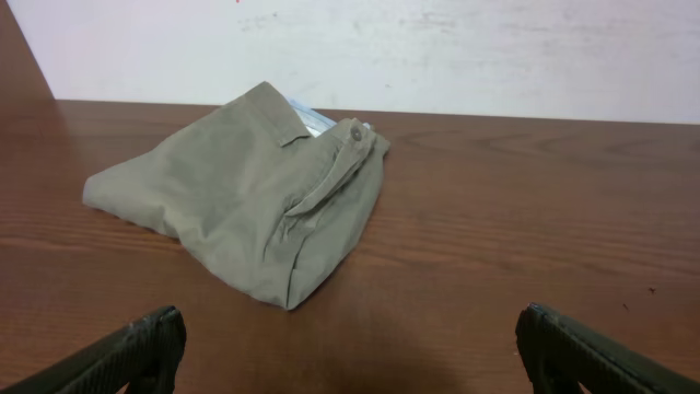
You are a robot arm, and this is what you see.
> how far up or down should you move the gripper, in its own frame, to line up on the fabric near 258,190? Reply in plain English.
You'd move 81 millimetres down.
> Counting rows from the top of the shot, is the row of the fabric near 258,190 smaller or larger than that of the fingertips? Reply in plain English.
The row number is smaller for the fabric near 258,190.
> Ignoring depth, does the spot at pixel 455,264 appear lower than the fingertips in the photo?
No.
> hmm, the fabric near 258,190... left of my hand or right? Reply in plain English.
My answer: left.
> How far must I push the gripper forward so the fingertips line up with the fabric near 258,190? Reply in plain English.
About 256 millimetres, forward only.
